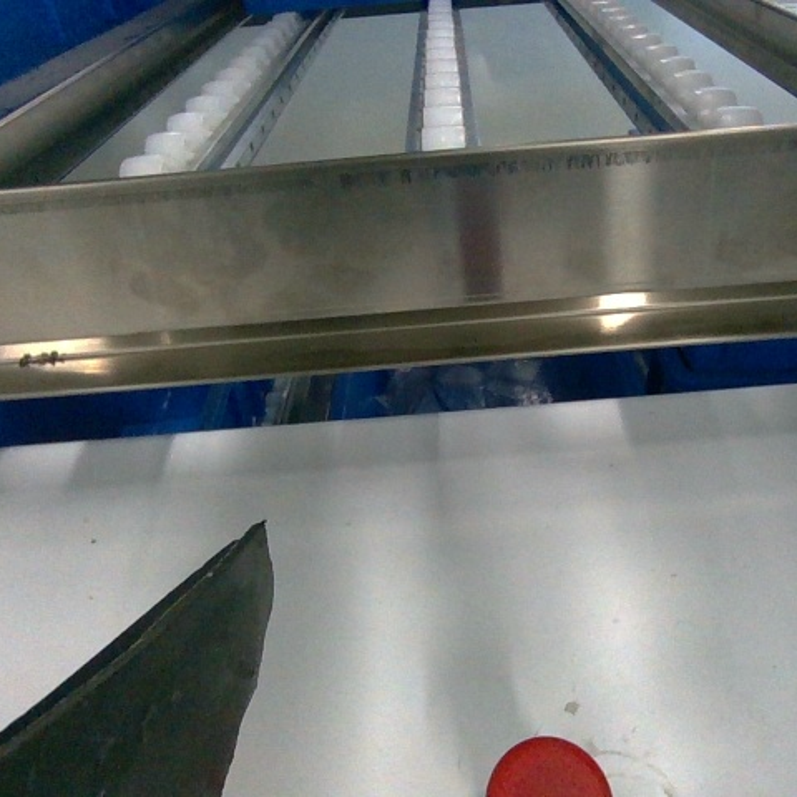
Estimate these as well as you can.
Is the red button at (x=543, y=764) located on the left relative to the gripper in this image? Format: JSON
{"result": false}
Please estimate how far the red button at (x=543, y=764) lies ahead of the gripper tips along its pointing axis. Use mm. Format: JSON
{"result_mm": 46}
